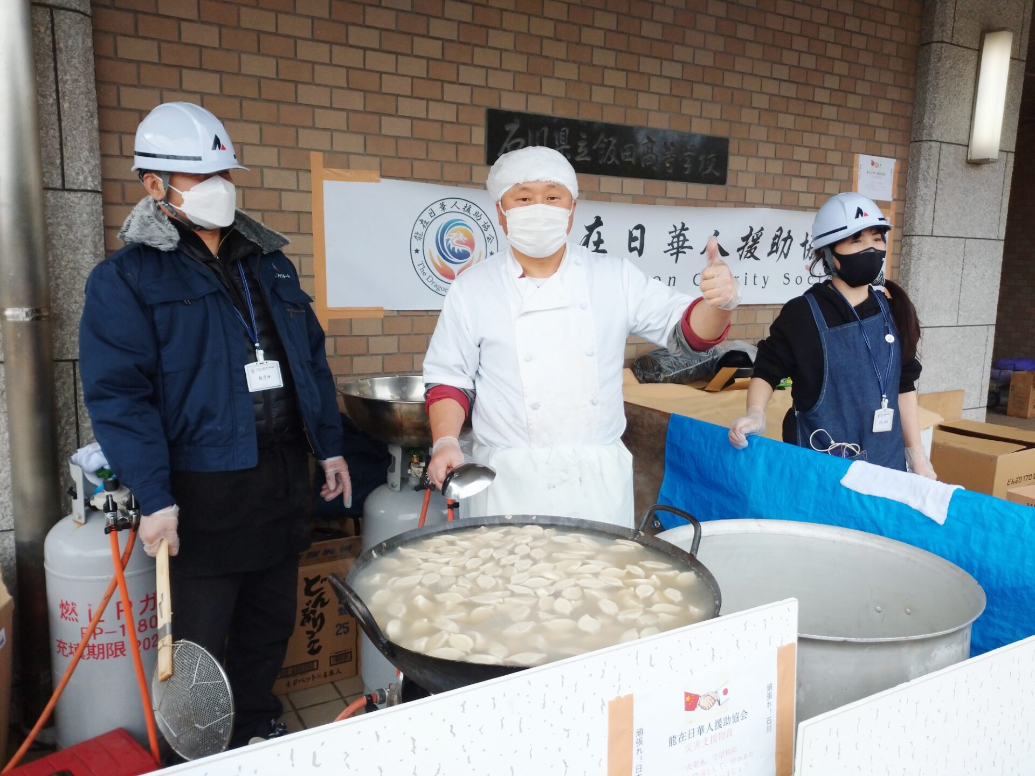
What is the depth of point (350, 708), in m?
1.39
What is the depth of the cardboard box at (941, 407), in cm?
485.5
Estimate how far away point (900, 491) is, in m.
1.93
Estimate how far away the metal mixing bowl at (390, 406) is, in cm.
288.1
